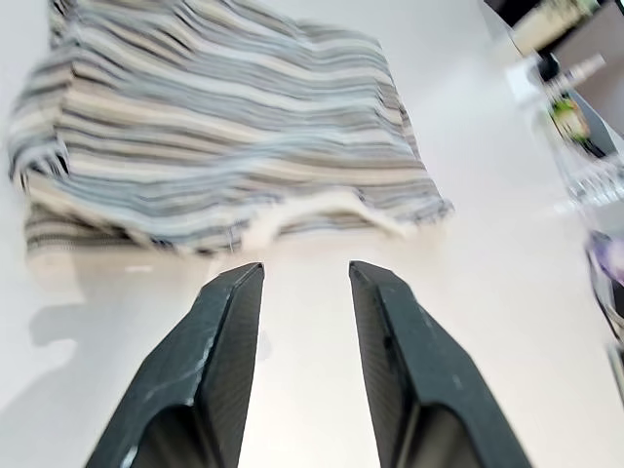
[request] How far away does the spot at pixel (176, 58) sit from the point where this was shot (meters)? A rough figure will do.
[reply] 0.22 m.
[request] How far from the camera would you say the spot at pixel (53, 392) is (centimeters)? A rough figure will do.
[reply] 12 cm.
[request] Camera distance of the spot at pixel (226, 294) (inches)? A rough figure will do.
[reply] 3 in.
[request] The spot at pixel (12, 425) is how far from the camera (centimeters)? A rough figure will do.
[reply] 12 cm.
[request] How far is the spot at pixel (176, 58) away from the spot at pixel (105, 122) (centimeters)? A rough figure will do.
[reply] 8 cm.
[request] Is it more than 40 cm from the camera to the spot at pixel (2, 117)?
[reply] No.
